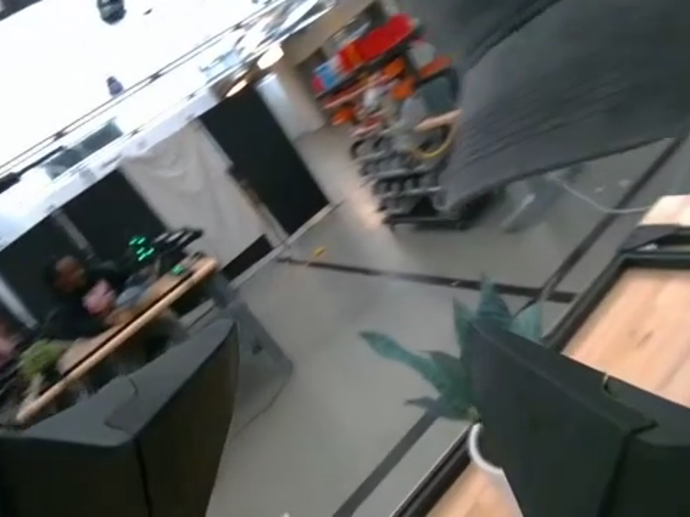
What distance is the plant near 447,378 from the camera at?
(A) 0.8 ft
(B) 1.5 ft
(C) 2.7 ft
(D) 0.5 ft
(B) 1.5 ft
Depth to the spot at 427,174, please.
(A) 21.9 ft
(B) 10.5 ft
(B) 10.5 ft
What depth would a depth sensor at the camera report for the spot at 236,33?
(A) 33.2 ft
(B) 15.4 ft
(B) 15.4 ft
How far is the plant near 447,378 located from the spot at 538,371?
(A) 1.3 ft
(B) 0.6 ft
(A) 1.3 ft
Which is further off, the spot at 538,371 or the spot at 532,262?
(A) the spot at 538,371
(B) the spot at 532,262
(B) the spot at 532,262
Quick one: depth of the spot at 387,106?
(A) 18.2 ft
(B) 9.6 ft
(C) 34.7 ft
(B) 9.6 ft
